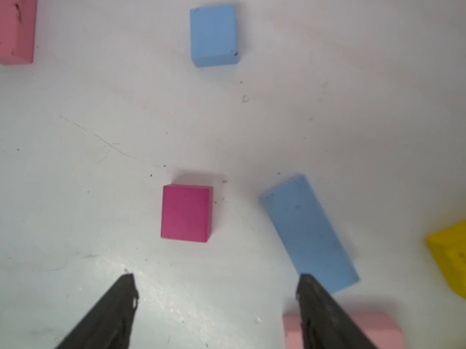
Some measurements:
To keep the pink block at (187, 203) from colliding with the blue block at (316, 251), which sideways direction in the image should it not be moved, left or right? Return JSON.
Answer:
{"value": "right"}
To put the blue block at (316, 251) on the opposite side of the pink block at (187, 203) in the camera's view, should it be moved left or right? Return JSON.
Answer:
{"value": "left"}
